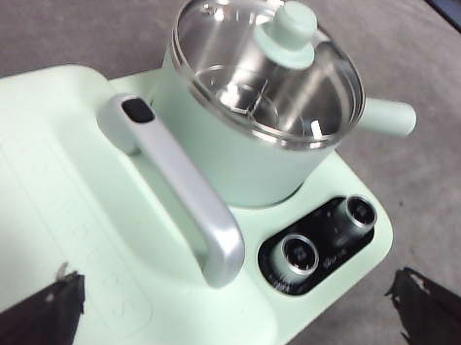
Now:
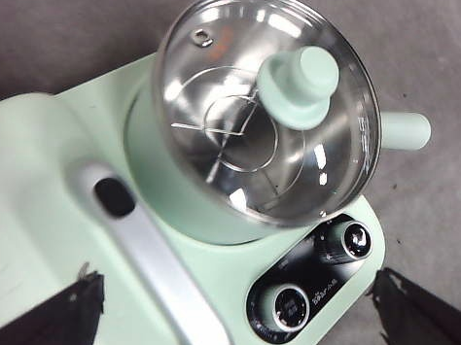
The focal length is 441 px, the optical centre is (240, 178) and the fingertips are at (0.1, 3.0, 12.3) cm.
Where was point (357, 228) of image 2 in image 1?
[360, 202]
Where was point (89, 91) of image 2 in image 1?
[120, 83]
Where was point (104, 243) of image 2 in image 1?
[127, 165]
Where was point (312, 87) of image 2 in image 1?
[296, 24]
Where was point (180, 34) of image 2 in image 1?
[191, 10]
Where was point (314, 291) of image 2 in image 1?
[324, 256]
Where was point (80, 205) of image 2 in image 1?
[110, 136]
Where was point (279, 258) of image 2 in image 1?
[289, 224]
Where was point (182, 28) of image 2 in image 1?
[192, 8]
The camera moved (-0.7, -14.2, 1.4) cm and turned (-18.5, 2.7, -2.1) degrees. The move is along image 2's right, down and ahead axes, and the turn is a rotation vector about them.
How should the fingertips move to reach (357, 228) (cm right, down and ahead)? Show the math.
Same point in image 1: (360, 202)
Lens distortion: small
Without the rotation = (360, 202) rotated by (18.5, -2.7, 2.1) degrees = (343, 61)
Shift in y = 61 − 228 = -167 px
Pixels from centre = 61 − 178 = -117 px
Depth = (focal length × move down − pixels from centre × move ahead) ÷ shift = (441 × (-14.2) − (-117) × 1.4) ÷ (-167) = (-6262.2 − (-163.8)) ÷ (-167) = -6098.4 ÷ (-167) = 36.5 cm
Right of the camera = (x − centre x) × depth ÷ focal length = (357 − 240) × 36.5 ÷ 441 = 9.7 cm
Down from the camera = (y − centre y) × depth ÷ focal length = (228 − 178) × 36.5 ÷ 441 = 4.1 cm
Offset = (right, down, depth) − fingertips = (9.7, 4.1, 36.5) − (0.1, 3.0, 12.3) = (9.6, 1.1, 24.2) cm
Between the fingers? no
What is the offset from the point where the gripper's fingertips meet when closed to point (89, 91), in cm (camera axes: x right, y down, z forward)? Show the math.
Same point in image 1: (120, 83)
Lens distortion: small
Without the rotation = (120, 83) rotated by (18.5, -2.7, 2.1) degrees = (86, -92)
Shift in y = -92 − 91 = -183 px
Pixels from centre = -92 − 178 = -270 px
Depth = (focal length × move down − pixels from centre × move ahead) ÷ shift = (441 × (-14.2) − (-270) × 1.4) ÷ (-183) = (-6262.2 − (-378)) ÷ (-183) = -5884.2 ÷ (-183) = 32.2 cm
Right of the camera = (x − centre x) × depth ÷ focal length = (89 − 240) × 32.2 ÷ 441 = -11.0 cm
Down from the camera = (y − centre y) × depth ÷ focal length = (91 − 178) × 32.2 ÷ 441 = -6.4 cm
Offset = (right, down, depth) − fingertips = (-11.0, -6.4, 32.2) − (0.1, 3.0, 12.3) = (-11.1, -9.4, 19.9) cm
Between the fingers? no
